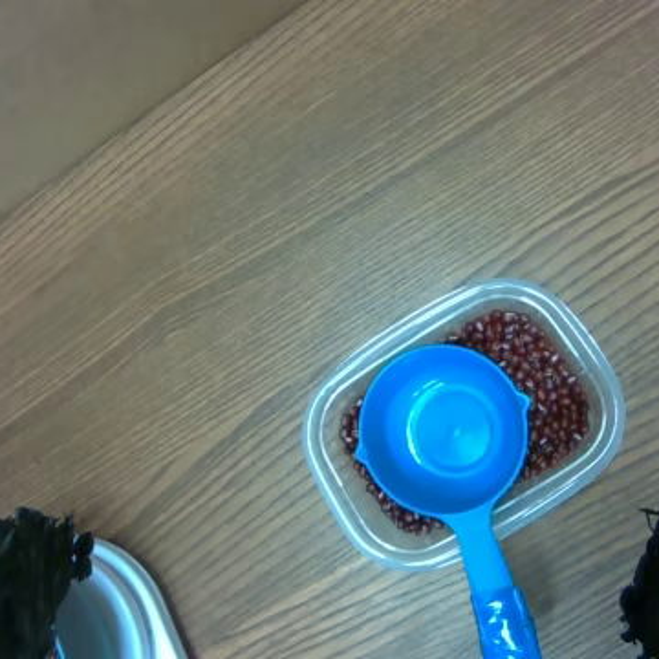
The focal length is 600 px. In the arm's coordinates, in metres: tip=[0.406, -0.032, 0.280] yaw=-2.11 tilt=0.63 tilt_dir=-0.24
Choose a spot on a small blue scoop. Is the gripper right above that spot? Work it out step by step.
Small blue scoop: at (445, 405)
Going straight down, the gripper lands at: (453, 466)
Gap right in the picture ≈ -0.003 m
Gap up in the picture ≈ 0.033 m
Picture right, in the arm's axes = (cos(yaw), sin(yaw)) = (cos(-2.11), sin(-2.11)) = (-0.513, -0.858)
Picture up, in the arm's axes = (-sin(yaw), cos(yaw)) = (0.858, -0.513)
Move = gap right × picture right + gap up × picture up = -0.003 × (-0.513, -0.858) + 0.033 × (0.858, -0.513) = (0.030, -0.014) m
Target = tip + move = (0.406, -0.032) + (0.030, -0.014) = (0.436, -0.046) m
Length of the move = √(0.030² + (-0.014)²) = 0.033 m
Lined up (within 0.02 m)? 0.033 ≥ 0.02, so no
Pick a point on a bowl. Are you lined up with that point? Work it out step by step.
Bowl: at (399, 550)
Going straight down, the gripper lands at: (453, 466)
Gap right in the picture ≈ -0.026 m
Gap up in the picture ≈ -0.041 m
Picture right, in the arm's axes = (cos(yaw), sin(yaw)) = (cos(-2.11), sin(-2.11)) = (-0.513, -0.858)
Picture up, in the arm's axes = (-sin(yaw), cos(yaw)) = (0.858, -0.513)
Move = gap right × picture right + gap up × picture up = -0.026 × (-0.513, -0.858) + (-0.041) × (0.858, -0.513) = (-0.022, 0.043) m
Target = tip + move = (0.406, -0.032) + (-0.022, 0.043) = (0.384, 0.011) m
Length of the move = √((-0.022)² + 0.043²) = 0.048 m
Lined up (within 0.02 m)? 0.048 ≥ 0.02, so no
